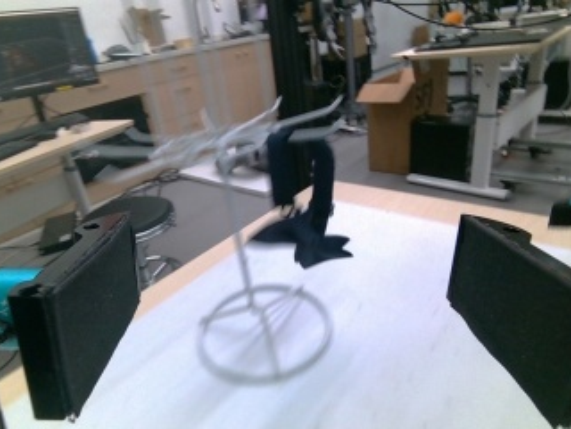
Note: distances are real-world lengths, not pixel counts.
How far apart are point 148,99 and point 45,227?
1106mm

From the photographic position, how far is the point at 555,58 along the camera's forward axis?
282.0 centimetres

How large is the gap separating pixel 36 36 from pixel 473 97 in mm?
3318

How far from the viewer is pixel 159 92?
2692 millimetres

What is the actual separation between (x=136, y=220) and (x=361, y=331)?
3.229 ft

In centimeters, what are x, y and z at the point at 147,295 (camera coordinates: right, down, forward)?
(-18.4, 10.8, 50.1)

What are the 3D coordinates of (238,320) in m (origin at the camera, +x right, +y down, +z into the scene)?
(-0.052, 0.115, 0.416)

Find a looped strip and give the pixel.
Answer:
[306,202]

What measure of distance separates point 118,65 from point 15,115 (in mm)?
714

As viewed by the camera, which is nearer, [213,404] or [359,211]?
[213,404]

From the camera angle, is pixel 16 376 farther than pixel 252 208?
No

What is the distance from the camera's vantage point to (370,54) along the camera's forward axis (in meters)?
3.692

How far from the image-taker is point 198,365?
0.364 m

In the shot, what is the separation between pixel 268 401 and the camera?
12.76 inches

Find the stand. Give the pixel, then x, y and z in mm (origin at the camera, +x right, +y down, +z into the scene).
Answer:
[264, 336], at (-22, 124, 391)

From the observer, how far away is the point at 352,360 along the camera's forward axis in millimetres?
355

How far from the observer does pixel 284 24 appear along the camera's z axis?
1.365m

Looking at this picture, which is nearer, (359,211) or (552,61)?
(359,211)

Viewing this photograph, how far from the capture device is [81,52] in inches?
64.58
